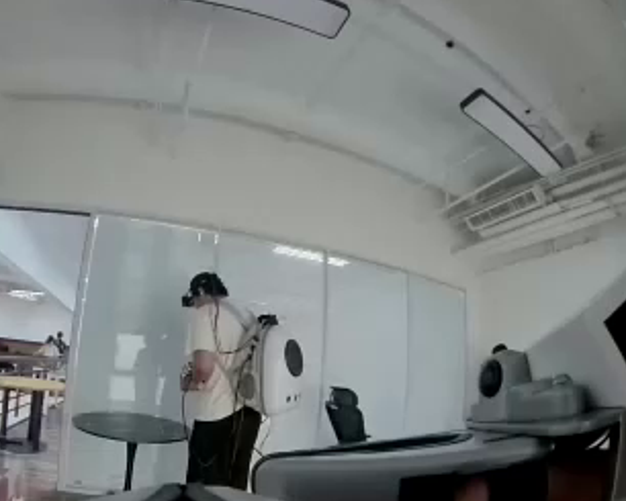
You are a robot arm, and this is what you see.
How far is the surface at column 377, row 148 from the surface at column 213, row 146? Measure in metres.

about 1.70 meters

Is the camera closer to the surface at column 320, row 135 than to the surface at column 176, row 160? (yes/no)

no

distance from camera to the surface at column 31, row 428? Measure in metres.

about 1.89 meters

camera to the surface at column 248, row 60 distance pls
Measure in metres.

about 2.48 meters

